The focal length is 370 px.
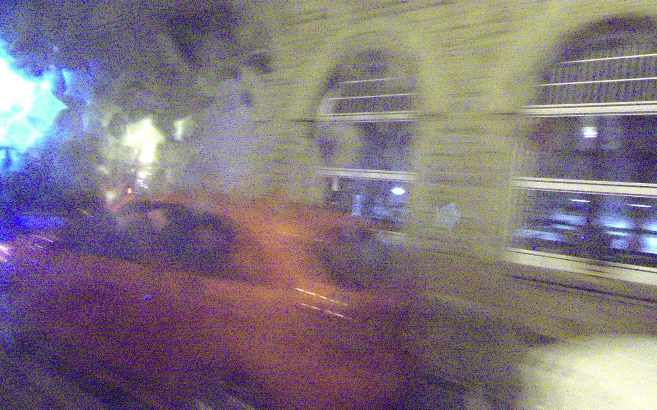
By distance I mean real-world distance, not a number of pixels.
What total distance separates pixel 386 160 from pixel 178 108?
10.9 metres

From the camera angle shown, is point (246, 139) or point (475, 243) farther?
point (246, 139)

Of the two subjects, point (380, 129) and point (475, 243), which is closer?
point (475, 243)

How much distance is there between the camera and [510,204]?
185 inches

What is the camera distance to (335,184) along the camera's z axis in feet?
22.1

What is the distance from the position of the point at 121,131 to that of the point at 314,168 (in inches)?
261

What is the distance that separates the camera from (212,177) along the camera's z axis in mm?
8160

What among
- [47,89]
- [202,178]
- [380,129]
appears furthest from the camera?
[47,89]

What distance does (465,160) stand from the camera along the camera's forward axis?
16.3 feet

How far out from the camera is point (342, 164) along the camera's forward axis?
6.77m

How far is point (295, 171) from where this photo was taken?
657 cm

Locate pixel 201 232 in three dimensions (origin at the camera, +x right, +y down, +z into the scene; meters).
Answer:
(-0.80, 0.17, 2.33)

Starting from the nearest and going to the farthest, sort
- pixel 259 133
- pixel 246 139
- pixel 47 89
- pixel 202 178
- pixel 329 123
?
1. pixel 329 123
2. pixel 259 133
3. pixel 246 139
4. pixel 202 178
5. pixel 47 89

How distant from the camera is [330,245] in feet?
6.82

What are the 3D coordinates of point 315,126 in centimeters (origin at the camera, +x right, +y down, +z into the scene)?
(-23, -133, 649)

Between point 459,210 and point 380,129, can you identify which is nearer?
point 459,210

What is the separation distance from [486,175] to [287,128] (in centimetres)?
355

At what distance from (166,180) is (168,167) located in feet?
0.94

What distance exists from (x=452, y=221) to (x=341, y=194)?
211cm

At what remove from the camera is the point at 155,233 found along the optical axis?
7.81 feet

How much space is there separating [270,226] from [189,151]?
6.94 meters

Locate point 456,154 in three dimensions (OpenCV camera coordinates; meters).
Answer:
(1.78, -0.67, 5.05)

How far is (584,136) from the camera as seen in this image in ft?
14.6
